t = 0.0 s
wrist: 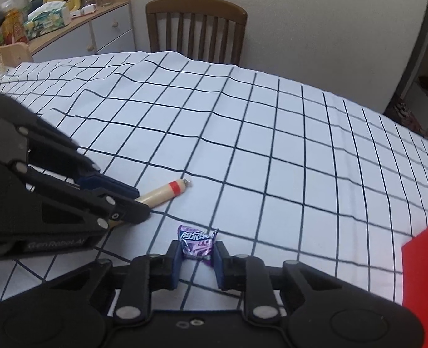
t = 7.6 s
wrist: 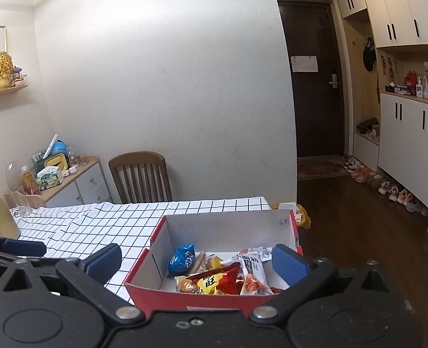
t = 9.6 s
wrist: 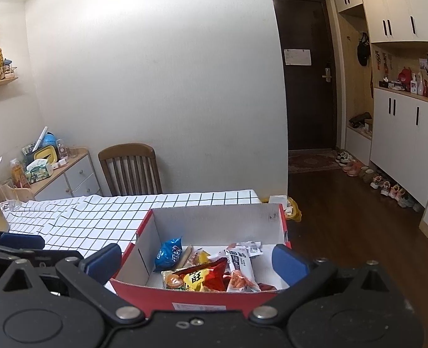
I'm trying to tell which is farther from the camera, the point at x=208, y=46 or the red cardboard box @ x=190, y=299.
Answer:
The point at x=208, y=46.
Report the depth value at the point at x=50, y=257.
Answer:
13.0 centimetres.
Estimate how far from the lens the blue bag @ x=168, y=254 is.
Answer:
44.7 centimetres.
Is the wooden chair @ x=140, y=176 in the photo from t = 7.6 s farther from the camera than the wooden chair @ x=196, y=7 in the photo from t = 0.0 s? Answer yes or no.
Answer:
Yes.
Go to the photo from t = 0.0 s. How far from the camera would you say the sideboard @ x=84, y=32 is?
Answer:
60.6 centimetres.
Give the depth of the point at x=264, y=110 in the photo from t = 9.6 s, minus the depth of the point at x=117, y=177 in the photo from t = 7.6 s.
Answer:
-19.8 centimetres.
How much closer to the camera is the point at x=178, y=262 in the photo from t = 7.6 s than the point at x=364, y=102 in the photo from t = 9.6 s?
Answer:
204.2 centimetres.
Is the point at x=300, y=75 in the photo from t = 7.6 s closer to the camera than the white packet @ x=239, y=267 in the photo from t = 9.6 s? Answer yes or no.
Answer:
No.
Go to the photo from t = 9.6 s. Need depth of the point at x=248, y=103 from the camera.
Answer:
129.6 centimetres.
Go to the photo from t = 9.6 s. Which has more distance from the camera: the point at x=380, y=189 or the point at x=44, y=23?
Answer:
The point at x=380, y=189.
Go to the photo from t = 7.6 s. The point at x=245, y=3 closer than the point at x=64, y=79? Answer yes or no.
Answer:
Yes.
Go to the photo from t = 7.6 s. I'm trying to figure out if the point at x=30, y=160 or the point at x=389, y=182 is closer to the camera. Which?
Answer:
The point at x=30, y=160.
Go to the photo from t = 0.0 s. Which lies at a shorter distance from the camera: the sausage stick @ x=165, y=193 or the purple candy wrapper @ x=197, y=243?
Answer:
The purple candy wrapper.
